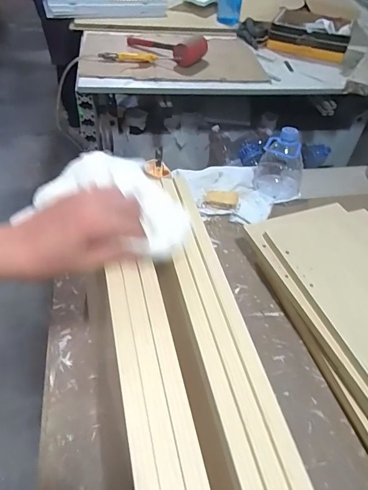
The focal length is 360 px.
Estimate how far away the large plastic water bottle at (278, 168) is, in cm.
73.0
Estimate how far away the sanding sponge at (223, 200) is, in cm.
69.7
